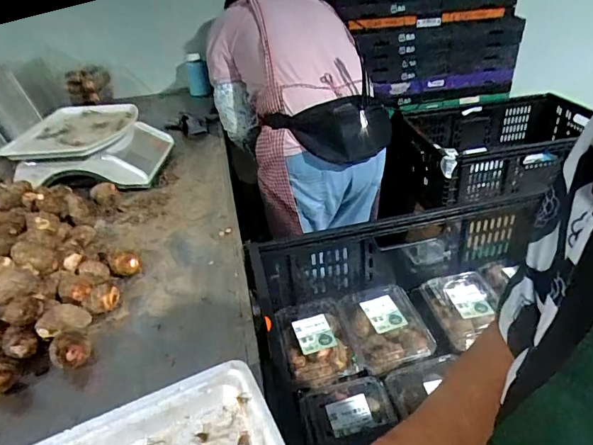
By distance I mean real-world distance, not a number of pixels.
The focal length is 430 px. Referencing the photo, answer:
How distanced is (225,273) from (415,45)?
0.927 meters

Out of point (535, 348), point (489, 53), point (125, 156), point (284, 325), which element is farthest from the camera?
point (489, 53)

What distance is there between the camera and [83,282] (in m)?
0.672

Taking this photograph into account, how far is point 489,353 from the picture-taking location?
1.059 ft

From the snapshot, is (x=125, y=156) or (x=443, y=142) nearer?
(x=125, y=156)

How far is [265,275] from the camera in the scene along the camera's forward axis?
0.774m

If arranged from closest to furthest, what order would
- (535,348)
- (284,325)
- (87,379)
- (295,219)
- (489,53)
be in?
1. (535,348)
2. (87,379)
3. (284,325)
4. (295,219)
5. (489,53)

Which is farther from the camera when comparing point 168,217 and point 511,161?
point 511,161

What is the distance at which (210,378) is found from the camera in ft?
1.626

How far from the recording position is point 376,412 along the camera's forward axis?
2.110 ft

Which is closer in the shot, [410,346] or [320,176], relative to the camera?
[410,346]

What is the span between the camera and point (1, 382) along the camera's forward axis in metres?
0.539

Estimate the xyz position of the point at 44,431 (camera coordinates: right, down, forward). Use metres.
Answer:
(-0.290, 0.241, 0.517)

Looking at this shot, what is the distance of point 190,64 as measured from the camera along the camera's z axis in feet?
4.491

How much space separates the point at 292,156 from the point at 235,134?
0.740 feet

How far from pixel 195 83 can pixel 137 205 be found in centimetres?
62.2

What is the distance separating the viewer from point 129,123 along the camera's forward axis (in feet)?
3.364

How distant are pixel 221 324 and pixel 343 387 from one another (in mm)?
221

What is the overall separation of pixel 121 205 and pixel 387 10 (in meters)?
0.975

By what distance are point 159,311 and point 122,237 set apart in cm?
23.7

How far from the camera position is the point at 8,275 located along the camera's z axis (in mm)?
632

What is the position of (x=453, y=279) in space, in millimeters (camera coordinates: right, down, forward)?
(318, 115, 850)

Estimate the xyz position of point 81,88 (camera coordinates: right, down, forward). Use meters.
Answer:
(-0.642, -0.403, 1.335)
